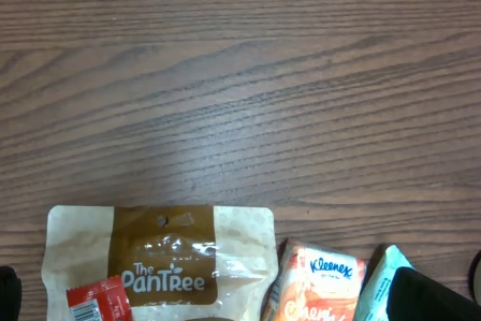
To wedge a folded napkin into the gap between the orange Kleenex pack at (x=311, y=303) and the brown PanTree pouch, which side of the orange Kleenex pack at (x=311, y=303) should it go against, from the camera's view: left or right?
left
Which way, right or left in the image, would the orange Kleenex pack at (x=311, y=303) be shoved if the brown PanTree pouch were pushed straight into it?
right
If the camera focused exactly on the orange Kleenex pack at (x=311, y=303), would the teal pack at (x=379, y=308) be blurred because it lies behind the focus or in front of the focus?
in front of the focus
